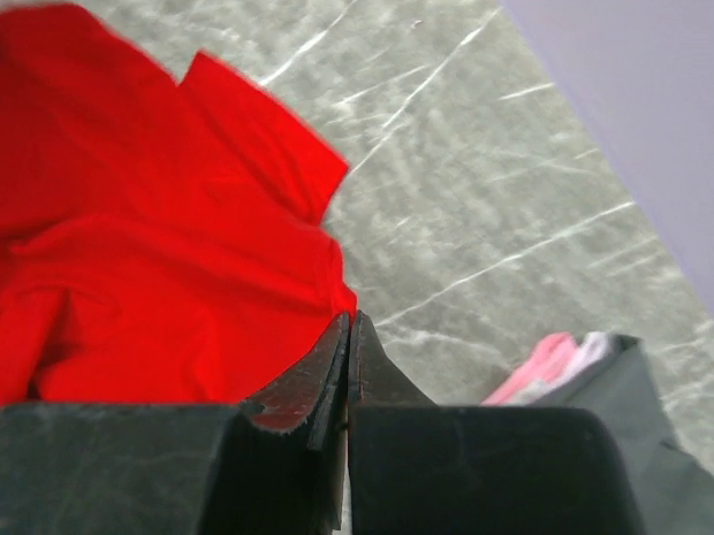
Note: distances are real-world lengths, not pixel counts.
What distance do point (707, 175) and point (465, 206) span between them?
212 millimetres

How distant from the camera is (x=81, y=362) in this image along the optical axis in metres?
0.355

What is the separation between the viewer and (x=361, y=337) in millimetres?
119

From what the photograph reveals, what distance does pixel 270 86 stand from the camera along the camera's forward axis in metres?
0.399

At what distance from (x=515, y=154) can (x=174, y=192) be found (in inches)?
12.50

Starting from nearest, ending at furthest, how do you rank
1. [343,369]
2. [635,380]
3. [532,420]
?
[532,420], [343,369], [635,380]

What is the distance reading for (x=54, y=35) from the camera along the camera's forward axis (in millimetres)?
359

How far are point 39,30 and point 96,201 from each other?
13.8cm

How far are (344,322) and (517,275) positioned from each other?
1.121ft

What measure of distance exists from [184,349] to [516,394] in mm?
289

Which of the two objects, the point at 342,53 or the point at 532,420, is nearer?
the point at 532,420

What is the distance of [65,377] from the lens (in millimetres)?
351

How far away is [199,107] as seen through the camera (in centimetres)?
38.1

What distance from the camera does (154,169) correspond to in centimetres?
37.3

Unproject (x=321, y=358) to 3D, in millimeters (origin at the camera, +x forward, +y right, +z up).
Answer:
(103, -8, -21)

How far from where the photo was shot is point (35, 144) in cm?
35.5

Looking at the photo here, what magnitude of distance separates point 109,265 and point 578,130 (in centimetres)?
45.8

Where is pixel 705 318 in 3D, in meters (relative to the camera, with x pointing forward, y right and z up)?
(0.478, 0.379, -0.055)

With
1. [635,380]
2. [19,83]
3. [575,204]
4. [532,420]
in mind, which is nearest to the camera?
[532,420]

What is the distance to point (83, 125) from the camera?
1.192 feet

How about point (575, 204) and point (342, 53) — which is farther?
point (575, 204)

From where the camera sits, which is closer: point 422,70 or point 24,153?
point 24,153

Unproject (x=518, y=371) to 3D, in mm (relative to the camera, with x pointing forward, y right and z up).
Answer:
(421, 152, -97)
